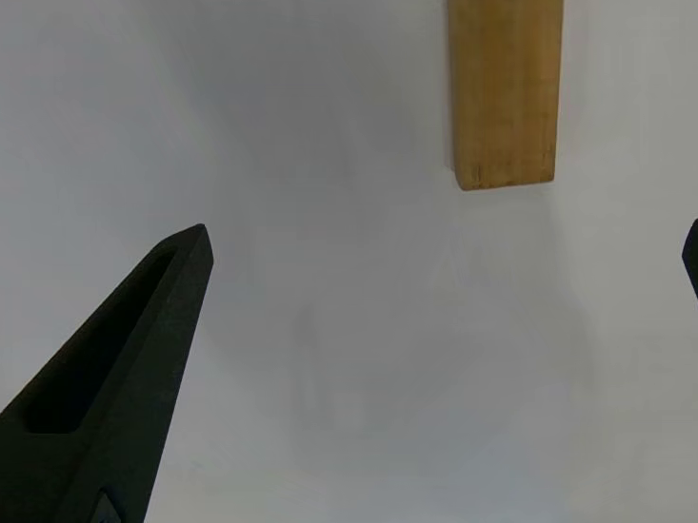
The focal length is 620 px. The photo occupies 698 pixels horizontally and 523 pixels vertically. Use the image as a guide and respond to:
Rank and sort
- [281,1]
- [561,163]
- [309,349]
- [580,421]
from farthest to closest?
1. [580,421]
2. [309,349]
3. [561,163]
4. [281,1]

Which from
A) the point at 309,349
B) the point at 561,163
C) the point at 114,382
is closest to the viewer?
the point at 114,382

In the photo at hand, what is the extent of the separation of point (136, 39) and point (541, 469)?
0.266 metres

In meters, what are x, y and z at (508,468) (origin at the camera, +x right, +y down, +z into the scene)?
(0.081, 0.105, 0.306)

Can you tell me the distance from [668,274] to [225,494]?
0.233m

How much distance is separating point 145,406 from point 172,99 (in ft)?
0.483

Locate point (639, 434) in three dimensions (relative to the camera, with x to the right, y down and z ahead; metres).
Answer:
(0.146, 0.087, 0.298)

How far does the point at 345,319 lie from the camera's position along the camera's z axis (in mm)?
261

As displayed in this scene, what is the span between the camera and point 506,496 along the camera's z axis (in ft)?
1.034

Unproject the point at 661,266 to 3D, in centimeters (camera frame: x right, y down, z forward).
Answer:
(13.3, 0.2, 25.2)

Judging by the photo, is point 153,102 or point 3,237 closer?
point 153,102

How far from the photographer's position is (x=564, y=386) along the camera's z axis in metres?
0.282

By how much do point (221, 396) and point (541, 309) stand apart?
5.75 inches

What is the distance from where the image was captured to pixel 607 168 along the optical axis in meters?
0.231

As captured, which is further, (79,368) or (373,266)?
(373,266)

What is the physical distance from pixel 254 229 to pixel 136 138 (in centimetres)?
5.3

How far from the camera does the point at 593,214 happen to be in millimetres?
240

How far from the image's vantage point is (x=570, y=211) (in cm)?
24.0

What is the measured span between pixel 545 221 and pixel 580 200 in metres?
0.016

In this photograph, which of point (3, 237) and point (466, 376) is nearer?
point (3, 237)

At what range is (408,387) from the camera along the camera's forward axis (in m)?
0.279

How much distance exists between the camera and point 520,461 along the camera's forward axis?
304 mm

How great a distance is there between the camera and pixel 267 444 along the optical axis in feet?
0.958
